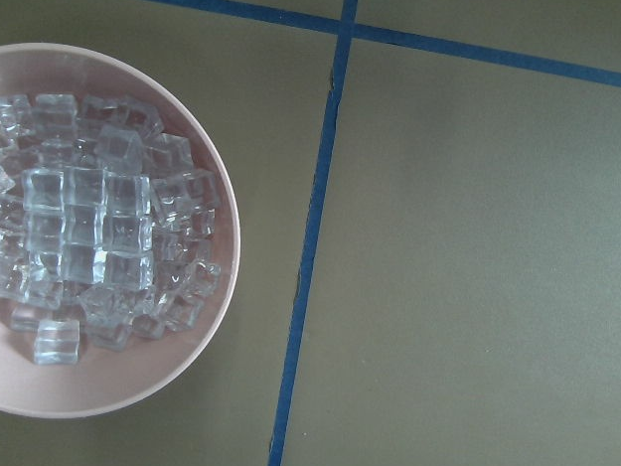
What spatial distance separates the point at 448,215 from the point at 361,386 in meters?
0.149

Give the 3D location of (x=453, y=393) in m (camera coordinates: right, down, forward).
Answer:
(0.114, 0.128, 0.365)

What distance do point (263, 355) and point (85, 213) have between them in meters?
0.164

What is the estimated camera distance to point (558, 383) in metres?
0.368

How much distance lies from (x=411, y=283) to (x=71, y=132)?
10.12 inches

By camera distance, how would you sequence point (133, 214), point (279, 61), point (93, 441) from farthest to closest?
point (93, 441) > point (279, 61) > point (133, 214)

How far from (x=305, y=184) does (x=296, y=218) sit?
0.085ft

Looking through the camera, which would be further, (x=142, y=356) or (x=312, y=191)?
(x=312, y=191)

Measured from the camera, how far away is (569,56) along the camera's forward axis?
0.340 m

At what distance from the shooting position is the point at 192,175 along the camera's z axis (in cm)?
28.2

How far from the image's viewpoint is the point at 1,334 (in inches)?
11.55

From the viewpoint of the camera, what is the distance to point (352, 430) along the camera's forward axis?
36.4 cm

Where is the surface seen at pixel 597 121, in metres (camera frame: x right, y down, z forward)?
(0.218, -0.084, 0.347)

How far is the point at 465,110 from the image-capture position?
34.1 cm

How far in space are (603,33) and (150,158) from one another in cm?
33.8

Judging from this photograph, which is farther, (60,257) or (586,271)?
(586,271)

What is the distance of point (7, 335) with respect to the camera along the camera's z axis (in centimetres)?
29.5

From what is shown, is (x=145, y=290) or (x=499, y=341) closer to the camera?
(x=145, y=290)

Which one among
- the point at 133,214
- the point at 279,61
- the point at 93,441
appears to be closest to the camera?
the point at 133,214

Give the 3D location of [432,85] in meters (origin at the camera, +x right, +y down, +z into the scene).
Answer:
(0.090, -0.108, 0.338)

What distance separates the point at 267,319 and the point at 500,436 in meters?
0.211

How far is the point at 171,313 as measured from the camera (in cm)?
29.6

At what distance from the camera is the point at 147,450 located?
35.7 cm
